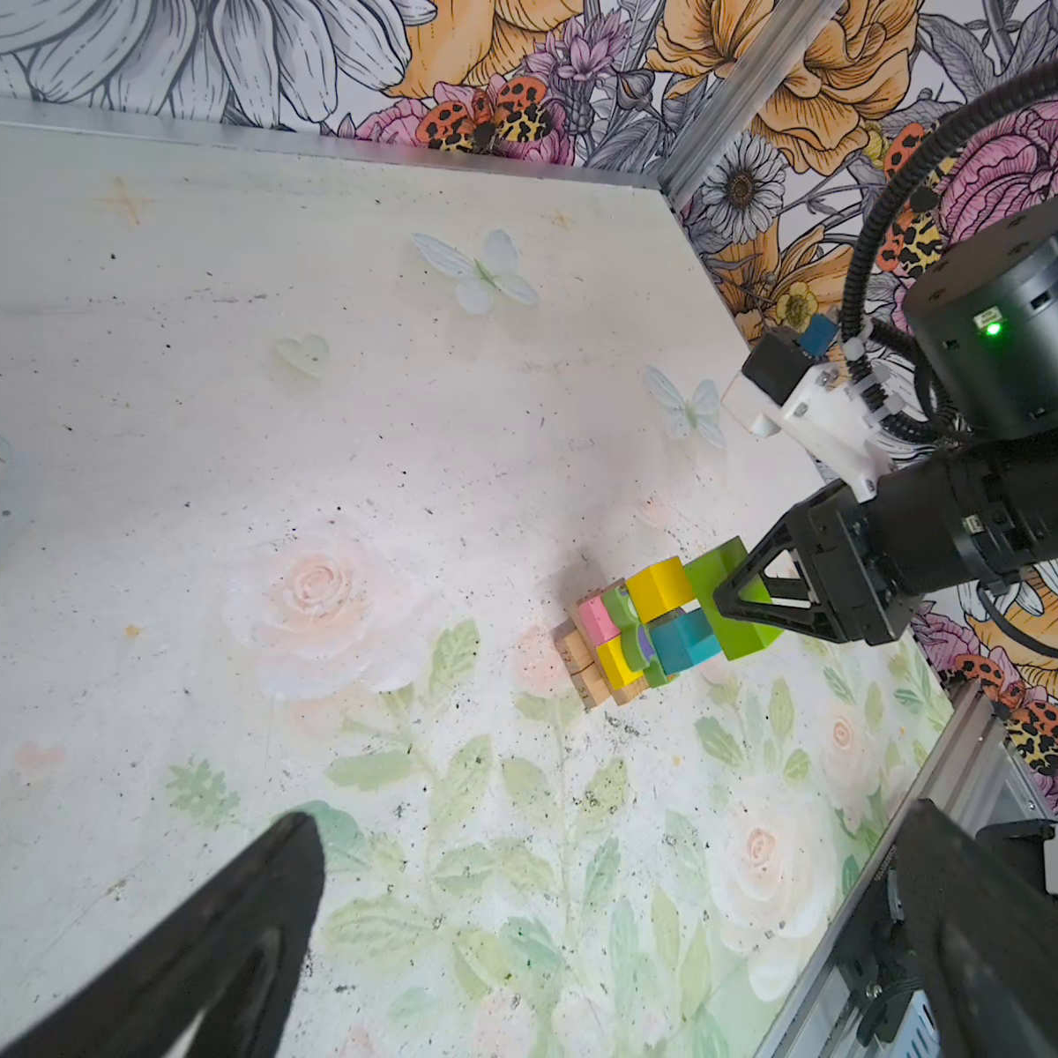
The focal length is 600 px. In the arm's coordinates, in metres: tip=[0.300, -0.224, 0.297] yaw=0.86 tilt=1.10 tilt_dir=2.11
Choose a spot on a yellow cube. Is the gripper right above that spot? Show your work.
Yellow cube: pixel (660, 588)
Going straight down, the gripper lands at: (309, 886)
Error right in the picture: about 0.159 m
Error up in the picture: about 0.153 m
Picture right, in the arm's axes = (cos(yaw), sin(yaw)) = (cos(0.86), sin(0.86)) = (0.652, 0.758)
Picture up, in the arm's axes = (-sin(yaw), cos(yaw)) = (-0.758, 0.652)
Move = error right * picture right + error up * picture up = 0.159 * (0.652, 0.758) + 0.153 * (-0.758, 0.652) = (-0.012, 0.220) m
New position = tip + move = (0.300, -0.224) + (-0.012, 0.220) = (0.288, -0.004) m
Distance to move = sqrt((-0.012)^2 + 0.220^2) = 0.220 m
Lined up (within 0.02 m)? 0.220 >= 0.02, so no
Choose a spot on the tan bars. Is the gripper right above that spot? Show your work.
Tan bars: pixel (584, 674)
Going straight down, the gripper lands at: (309, 886)
Error right in the picture: about 0.148 m
Error up in the picture: about 0.119 m
Picture right, in the arm's axes = (cos(yaw), sin(yaw)) = (cos(0.86), sin(0.86)) = (0.652, 0.758)
Picture up, in the arm's axes = (-sin(yaw), cos(yaw)) = (-0.758, 0.652)
Move = error right * picture right + error up * picture up = 0.148 * (0.652, 0.758) + 0.119 * (-0.758, 0.652) = (0.006, 0.190) m
New position = tip + move = (0.300, -0.224) + (0.006, 0.190) = (0.306, -0.034) m
Distance to move = sqrt(0.006^2 + 0.190^2) = 0.190 m
Lined up (within 0.02 m)? 0.190 >= 0.02, so no
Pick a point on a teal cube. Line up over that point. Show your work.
Teal cube: pixel (682, 642)
Going straight down, the gripper lands at: (309, 886)
Error right in the picture: about 0.175 m
Error up in the picture: about 0.123 m
Picture right, in the arm's axes = (cos(yaw), sin(yaw)) = (cos(0.86), sin(0.86)) = (0.652, 0.758)
Picture up, in the arm's axes = (-sin(yaw), cos(yaw)) = (-0.758, 0.652)
Move = error right * picture right + error up * picture up = 0.175 * (0.652, 0.758) + 0.123 * (-0.758, 0.652) = (0.021, 0.213) m
New position = tip + move = (0.300, -0.224) + (0.021, 0.213) = (0.321, -0.011) m
Distance to move = sqrt(0.021^2 + 0.213^2) = 0.214 m
Lined up already (within 0.02 m)? 0.214 >= 0.02, so no
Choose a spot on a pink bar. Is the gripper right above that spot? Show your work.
Pink bar: pixel (594, 620)
Going straight down, the gripper lands at: (309, 886)
Error right in the picture: about 0.139 m
Error up in the picture: about 0.146 m
Picture right, in the arm's axes = (cos(yaw), sin(yaw)) = (cos(0.86), sin(0.86)) = (0.652, 0.758)
Picture up, in the arm's axes = (-sin(yaw), cos(yaw)) = (-0.758, 0.652)
Move = error right * picture right + error up * picture up = 0.139 * (0.652, 0.758) + 0.146 * (-0.758, 0.652) = (-0.020, 0.201) m
New position = tip + move = (0.300, -0.224) + (-0.020, 0.201) = (0.280, -0.023) m
Distance to move = sqrt((-0.020)^2 + 0.201^2) = 0.202 m
Lined up (within 0.02 m)? 0.202 >= 0.02, so no
